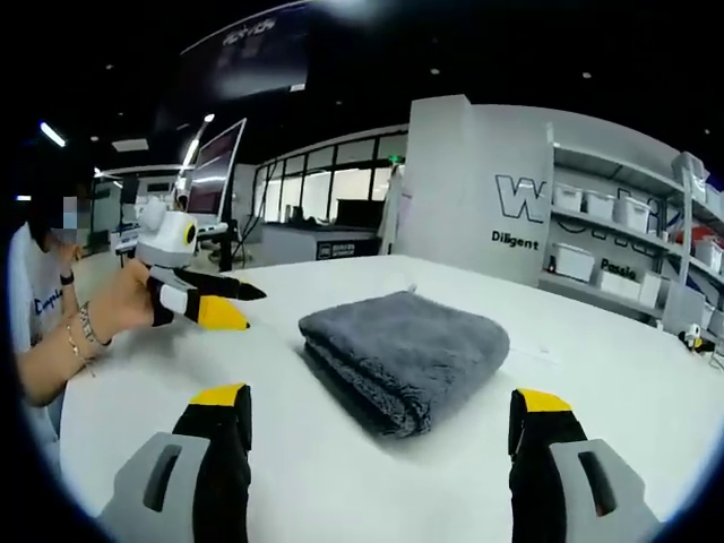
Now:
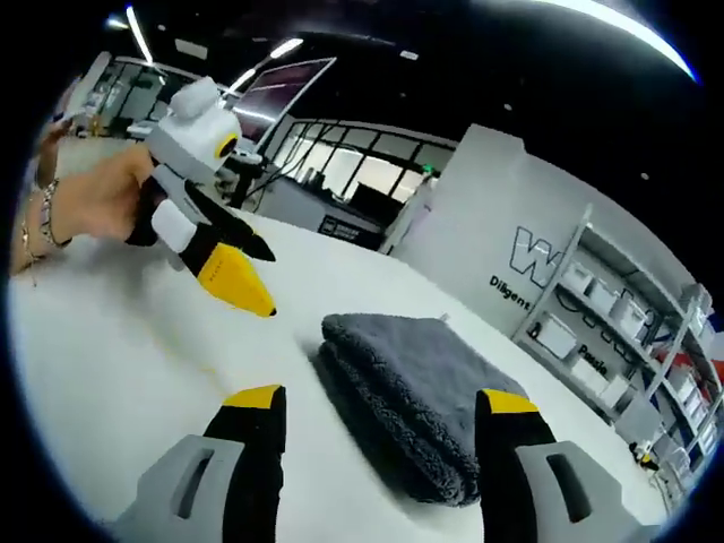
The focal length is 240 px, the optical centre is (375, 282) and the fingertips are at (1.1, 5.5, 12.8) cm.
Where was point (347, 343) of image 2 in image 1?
[313, 331]
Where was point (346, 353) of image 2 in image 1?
[315, 338]
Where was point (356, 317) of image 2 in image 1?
[322, 312]
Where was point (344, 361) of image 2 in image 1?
[315, 344]
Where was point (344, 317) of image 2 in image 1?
[312, 315]
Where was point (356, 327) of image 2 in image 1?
[320, 318]
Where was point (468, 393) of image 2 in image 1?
[417, 338]
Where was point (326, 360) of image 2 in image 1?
[308, 350]
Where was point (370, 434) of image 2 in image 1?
[345, 393]
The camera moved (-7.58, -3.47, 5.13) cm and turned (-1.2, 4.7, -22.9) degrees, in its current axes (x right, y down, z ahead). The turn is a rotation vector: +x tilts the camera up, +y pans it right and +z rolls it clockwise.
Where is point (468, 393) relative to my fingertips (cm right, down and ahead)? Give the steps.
Match in image 1: (417, 338)
Lens distortion: too large to triangulate
Depth: about 17.3 cm
Right of the camera: about 7.7 cm
Down from the camera: about 9.2 cm
Offset = (right, down, depth) - fingertips = (7.7, 9.2, 17.3) - (1.1, 5.5, 12.8) = (6.6, 3.7, 4.5) cm
Between the fingers? no
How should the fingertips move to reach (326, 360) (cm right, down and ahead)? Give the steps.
Match in image 1: (308, 350)
Lens distortion: small
Without the rotation = (308, 350) rotated by (1.2, -4.7, 22.9) degrees = (266, 311)
Parallax in x = 266 - 326 = -60 px
Pixels from centre = 266 - 375 = -109 px
Depth = (focal length * move right - pixels from centre * move ahead) / parallax = (240 * (-7.58) - (-109) * 5.13) / (-60) = (-1819.2 - (-559.17)) / (-60) = -1260.03 / (-60) = 21.0 cm
Right of the camera: about -4.5 cm
Down from the camera: about 7.2 cm
Offset = (right, down, depth) - fingertips = (-4.5, 7.2, 21.0) - (1.1, 5.5, 12.8) = (-5.6, 1.7, 8.2) cm
Between the fingers? no
